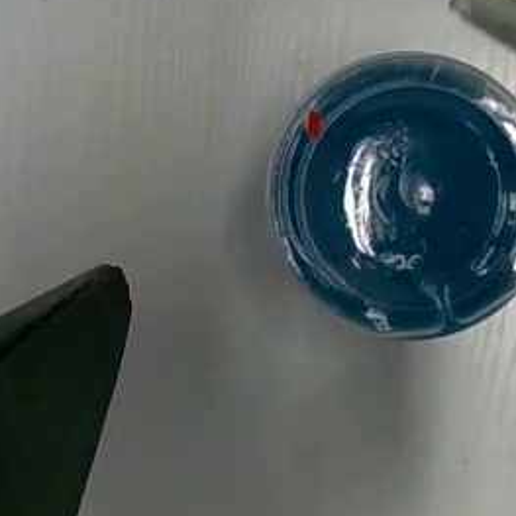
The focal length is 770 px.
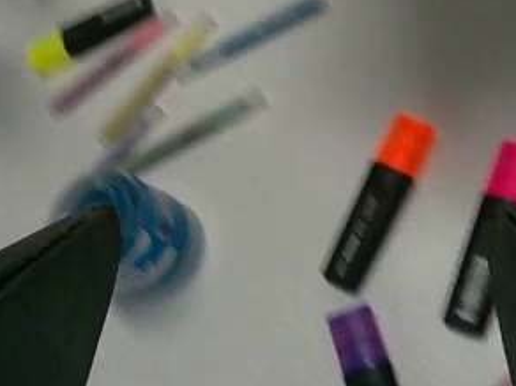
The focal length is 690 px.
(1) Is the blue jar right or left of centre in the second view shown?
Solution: left
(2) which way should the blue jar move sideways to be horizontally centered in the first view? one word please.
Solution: left
